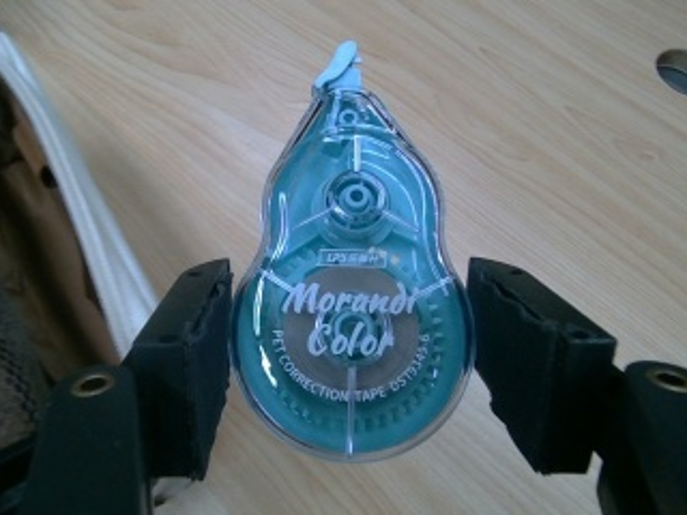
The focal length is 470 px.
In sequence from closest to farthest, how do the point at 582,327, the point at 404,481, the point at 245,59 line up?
the point at 582,327, the point at 404,481, the point at 245,59

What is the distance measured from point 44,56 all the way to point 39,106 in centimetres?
19.4

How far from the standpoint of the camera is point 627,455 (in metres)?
0.065

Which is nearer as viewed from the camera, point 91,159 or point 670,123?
point 91,159

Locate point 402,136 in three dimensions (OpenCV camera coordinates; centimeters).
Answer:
(1.1, -2.3, 9.0)

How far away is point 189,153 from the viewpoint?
0.942 feet

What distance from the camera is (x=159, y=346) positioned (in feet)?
0.212

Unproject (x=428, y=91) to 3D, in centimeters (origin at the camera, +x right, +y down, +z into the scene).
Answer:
(5.9, -11.6, 33.0)

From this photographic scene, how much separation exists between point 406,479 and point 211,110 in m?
0.248

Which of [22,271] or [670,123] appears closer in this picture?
[22,271]

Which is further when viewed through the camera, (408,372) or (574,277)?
(574,277)

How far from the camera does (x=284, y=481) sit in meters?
0.217

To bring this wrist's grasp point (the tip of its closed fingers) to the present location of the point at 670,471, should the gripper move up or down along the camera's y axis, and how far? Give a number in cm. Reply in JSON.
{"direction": "down", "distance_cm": 1.7}

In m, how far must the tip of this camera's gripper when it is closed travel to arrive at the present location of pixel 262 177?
0.189

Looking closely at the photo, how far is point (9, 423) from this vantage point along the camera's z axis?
162 millimetres

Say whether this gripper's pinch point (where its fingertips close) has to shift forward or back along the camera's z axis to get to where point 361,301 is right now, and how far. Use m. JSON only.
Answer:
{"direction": "back", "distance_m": 0.032}

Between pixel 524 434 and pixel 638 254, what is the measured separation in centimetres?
26.5

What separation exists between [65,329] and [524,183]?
0.281 m

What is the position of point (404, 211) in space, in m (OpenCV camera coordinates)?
(0.011, -0.008, 0.087)

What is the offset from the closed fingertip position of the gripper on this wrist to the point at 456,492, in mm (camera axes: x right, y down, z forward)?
(53, 105, 112)

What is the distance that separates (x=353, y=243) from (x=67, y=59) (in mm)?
327

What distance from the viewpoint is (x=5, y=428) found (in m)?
0.160

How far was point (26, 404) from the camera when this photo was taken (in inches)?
6.67

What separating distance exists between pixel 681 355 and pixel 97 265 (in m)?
0.297

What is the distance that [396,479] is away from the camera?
0.224 metres

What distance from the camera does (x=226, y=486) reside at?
213 millimetres

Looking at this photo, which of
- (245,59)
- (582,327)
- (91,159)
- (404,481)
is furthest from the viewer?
(245,59)
